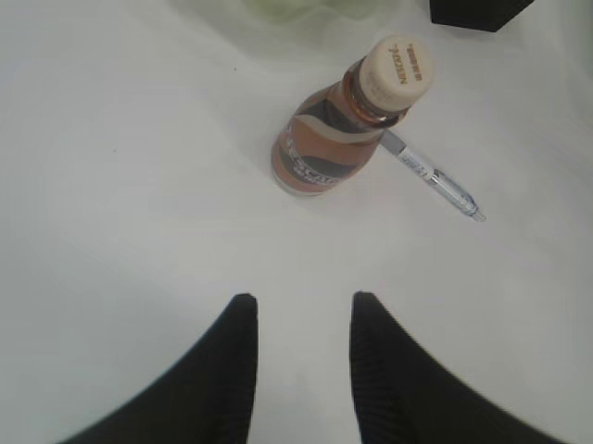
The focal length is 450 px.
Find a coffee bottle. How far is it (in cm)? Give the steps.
Location: (334, 131)
Edge pixels: (325, 88), (379, 142)
Size in the image = √((379 - 325)² + (142 - 88)²) = 76 px
Actual size ≈ 4.3 cm
Distance = focal length · actual size / size in the image = 450 · 4.3 / 76 = 25.5 cm
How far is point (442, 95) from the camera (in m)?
0.417
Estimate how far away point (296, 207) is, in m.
0.356
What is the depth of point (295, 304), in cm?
34.1
